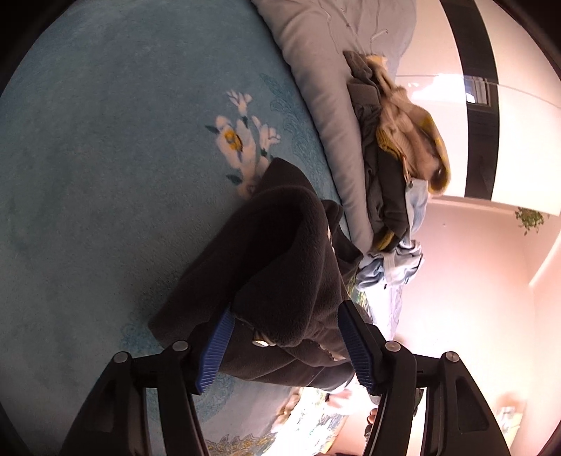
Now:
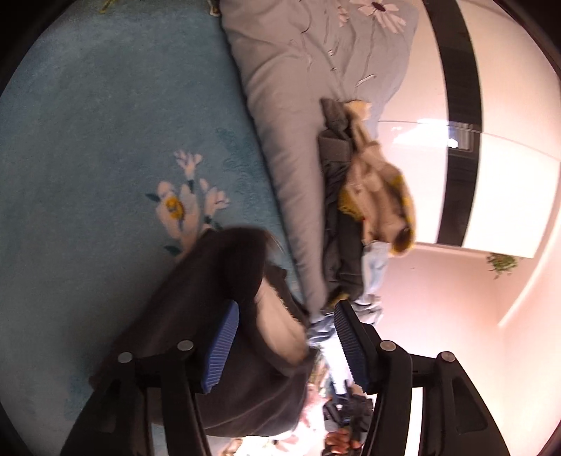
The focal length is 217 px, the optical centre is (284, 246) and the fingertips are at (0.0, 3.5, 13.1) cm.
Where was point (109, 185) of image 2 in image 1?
[169, 117]
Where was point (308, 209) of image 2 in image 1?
[351, 146]
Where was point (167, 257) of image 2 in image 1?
[229, 186]
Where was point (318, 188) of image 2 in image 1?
[356, 129]
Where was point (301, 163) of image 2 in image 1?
[340, 104]
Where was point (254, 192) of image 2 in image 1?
[299, 131]
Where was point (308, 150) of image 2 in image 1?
[343, 93]
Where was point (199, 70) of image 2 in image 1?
[234, 26]
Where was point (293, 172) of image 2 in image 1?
[334, 111]
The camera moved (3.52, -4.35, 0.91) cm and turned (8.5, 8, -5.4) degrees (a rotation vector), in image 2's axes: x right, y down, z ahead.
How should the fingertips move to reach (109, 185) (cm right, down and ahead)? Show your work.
Match in image 1: (169, 117)
Lens distortion: too large to triangulate
Depth by eye ~ 12.0 cm
Right of the camera ~ -13.3 cm
Down from the camera ~ -4.7 cm
From the fingertips = (right, down, depth) - fingertips = (-13.3, -4.7, 12.0) - (0.0, 3.5, 13.1) = (-13.3, -8.2, -1.1) cm
Would closing now pinch that exact spot? no
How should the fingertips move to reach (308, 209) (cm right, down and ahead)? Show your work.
Match in image 1: (351, 146)
Lens distortion: too large to triangulate
Depth by eye ~ 32.6 cm
Right of the camera ~ 3.8 cm
Down from the camera ~ -5.7 cm
From the fingertips = (right, down, depth) - fingertips = (3.8, -5.7, 32.6) - (0.0, 3.5, 13.1) = (3.8, -9.2, 19.5) cm
Would closing now pinch that exact spot? no
